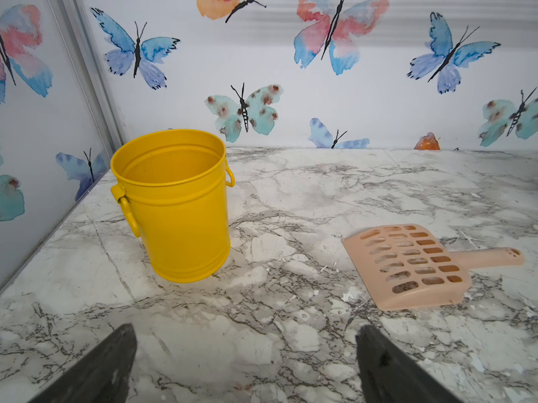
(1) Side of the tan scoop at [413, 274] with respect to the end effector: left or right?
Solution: right
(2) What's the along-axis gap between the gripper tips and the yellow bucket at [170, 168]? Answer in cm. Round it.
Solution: 17cm
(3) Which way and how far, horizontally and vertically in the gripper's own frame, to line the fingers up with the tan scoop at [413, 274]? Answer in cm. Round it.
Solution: right 16cm, then down 7cm
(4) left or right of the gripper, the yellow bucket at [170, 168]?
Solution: left
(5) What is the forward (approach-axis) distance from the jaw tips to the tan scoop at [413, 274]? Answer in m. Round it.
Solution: 0.10m
